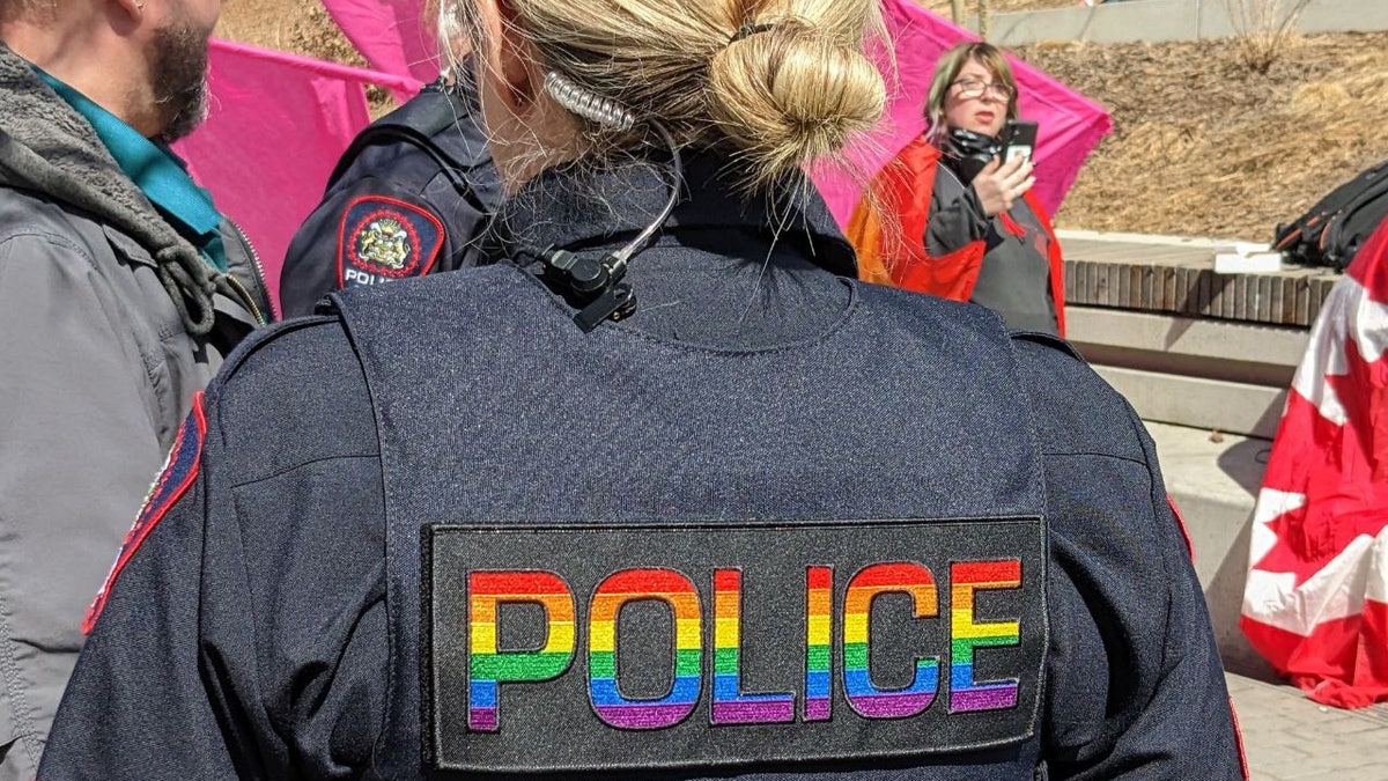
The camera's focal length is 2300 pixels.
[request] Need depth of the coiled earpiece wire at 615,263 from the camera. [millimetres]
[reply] 1041 millimetres.
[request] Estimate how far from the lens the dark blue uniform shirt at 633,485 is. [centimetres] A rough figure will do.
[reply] The depth is 101 centimetres.
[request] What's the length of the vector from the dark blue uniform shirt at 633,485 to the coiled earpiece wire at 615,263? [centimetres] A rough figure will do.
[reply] Looks like 10 centimetres.
